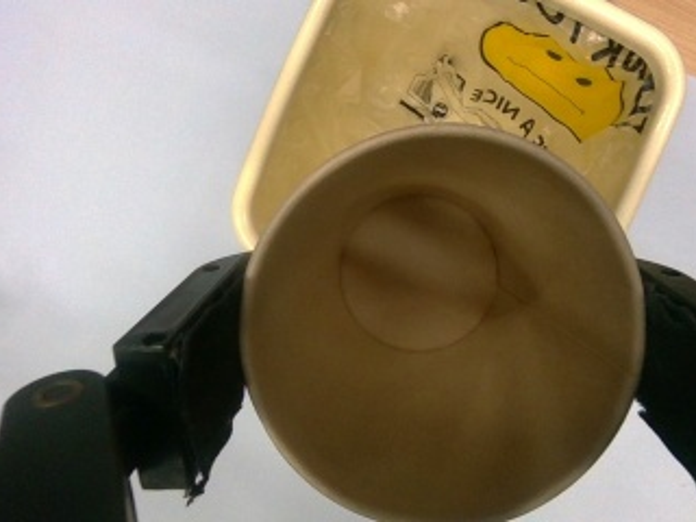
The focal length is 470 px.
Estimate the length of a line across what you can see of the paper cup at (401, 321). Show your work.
True size ~ 6.6 cm
Opposite edges: (244, 321), (642, 321)
Apparent size = 642 - 244 = 398 px
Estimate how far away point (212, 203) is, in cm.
34.3
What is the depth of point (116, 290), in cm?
34.5
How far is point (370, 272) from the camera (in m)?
0.160
